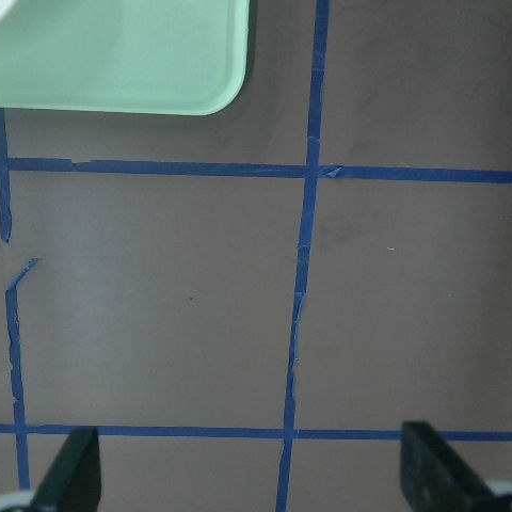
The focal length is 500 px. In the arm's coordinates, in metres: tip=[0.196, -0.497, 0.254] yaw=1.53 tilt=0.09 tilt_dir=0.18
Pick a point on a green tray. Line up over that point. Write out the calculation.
Green tray: pixel (112, 56)
Where the gripper would land: (220, 267)
Error right in the picture ≈ -0.077 m
Error up in the picture ≈ 0.166 m
Picture right, in the arm's axes = (cos(yaw), sin(yaw)) = (cos(1.53), sin(1.53)) = (0.041, 0.999)
Picture up, in the arm's axes = (-sin(yaw), cos(yaw)) = (-0.999, 0.041)
Move = error right · picture right + error up · picture up = -0.077 · (0.041, 0.999) + 0.166 · (-0.999, 0.041) = (-0.169, -0.070) m
Goal = tip + move = (0.196, -0.497) + (-0.169, -0.070) = (0.027, -0.567) m
Length of the move = √((-0.169)² + (-0.070)²) = 0.183 m
Lined up before the move (within 0.02 m)? 0.183 ≥ 0.02, so no
